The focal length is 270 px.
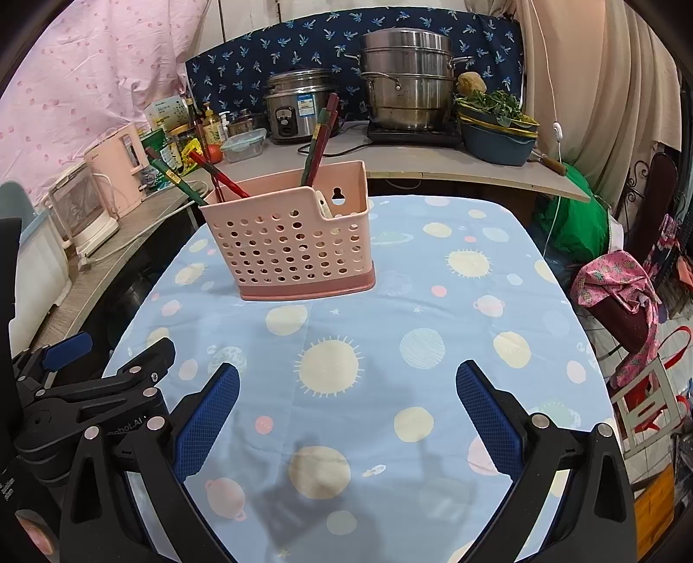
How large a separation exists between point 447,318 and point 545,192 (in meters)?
0.509

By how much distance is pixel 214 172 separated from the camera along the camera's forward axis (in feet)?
0.746

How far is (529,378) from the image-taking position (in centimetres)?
22.1

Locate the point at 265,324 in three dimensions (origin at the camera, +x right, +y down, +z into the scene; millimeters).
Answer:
(-102, 40, 317)

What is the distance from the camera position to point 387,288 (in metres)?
0.334

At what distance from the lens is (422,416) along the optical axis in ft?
0.713

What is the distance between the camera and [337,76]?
0.824 m

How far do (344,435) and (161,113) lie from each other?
1.277 m

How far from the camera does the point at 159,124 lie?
0.658m

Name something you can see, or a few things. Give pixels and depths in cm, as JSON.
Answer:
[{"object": "steel pot", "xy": [409, 80], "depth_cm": 53.3}, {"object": "rice cooker", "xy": [297, 106], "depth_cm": 68.7}]

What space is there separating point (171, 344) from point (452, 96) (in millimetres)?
879

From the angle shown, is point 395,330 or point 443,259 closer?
point 395,330

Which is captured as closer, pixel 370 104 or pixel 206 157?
pixel 370 104

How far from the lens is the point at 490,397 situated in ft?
0.262

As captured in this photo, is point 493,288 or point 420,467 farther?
point 493,288

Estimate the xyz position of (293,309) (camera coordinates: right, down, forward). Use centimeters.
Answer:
(-6.8, 2.3, 32.5)

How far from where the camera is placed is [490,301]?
299 mm

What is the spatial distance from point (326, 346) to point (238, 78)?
4.011 ft
